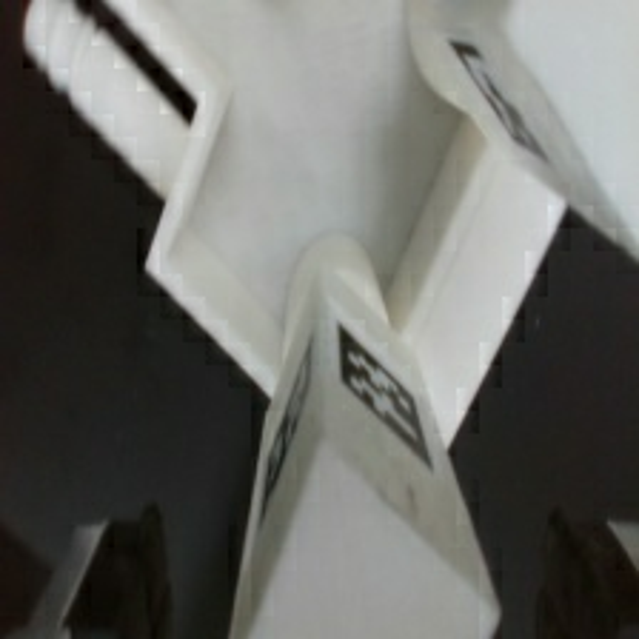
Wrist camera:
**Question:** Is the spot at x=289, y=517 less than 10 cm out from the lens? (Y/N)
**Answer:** Y

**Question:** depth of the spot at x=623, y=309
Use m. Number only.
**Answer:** 0.162

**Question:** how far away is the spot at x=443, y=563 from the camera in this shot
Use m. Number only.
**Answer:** 0.065

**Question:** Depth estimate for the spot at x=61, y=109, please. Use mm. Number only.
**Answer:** 143

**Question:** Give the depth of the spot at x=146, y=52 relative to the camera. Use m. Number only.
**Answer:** 0.139

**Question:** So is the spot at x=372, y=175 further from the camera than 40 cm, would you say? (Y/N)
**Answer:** N

